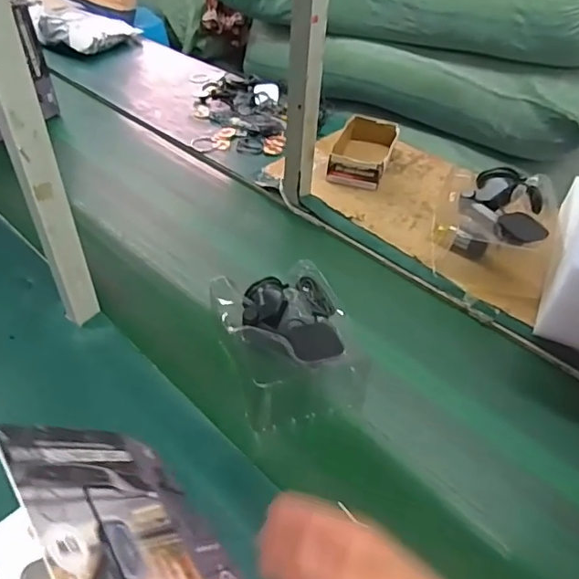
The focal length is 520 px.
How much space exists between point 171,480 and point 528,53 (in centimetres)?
158.7

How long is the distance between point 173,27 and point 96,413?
7.216ft

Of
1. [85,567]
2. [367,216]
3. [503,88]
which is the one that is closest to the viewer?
[85,567]

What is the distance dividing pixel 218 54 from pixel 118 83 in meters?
1.020

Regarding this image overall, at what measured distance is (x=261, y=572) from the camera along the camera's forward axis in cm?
43.9

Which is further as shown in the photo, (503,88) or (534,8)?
(503,88)

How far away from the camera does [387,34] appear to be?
70.38 inches

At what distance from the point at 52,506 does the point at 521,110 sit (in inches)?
66.81

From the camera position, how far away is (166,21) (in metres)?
2.376

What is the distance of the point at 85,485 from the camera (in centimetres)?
35.7

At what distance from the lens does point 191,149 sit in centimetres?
110.9

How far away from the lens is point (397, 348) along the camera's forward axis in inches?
31.92

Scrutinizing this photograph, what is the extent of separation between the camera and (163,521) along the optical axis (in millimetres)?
406

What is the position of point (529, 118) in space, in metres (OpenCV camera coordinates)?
(0.693, -0.497, 1.615)

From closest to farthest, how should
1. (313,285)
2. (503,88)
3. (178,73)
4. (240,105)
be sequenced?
(313,285) < (240,105) < (178,73) < (503,88)

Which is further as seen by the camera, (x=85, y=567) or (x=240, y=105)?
(x=240, y=105)

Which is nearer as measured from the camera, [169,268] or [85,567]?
[85,567]

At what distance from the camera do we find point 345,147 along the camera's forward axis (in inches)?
43.20

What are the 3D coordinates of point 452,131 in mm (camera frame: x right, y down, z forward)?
(553, -539, 1877)

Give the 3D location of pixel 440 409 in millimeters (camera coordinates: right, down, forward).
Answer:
(222, 180, 786)

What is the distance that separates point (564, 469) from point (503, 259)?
12.60 inches

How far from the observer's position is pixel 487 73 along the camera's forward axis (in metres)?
1.695

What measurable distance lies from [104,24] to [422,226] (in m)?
1.210
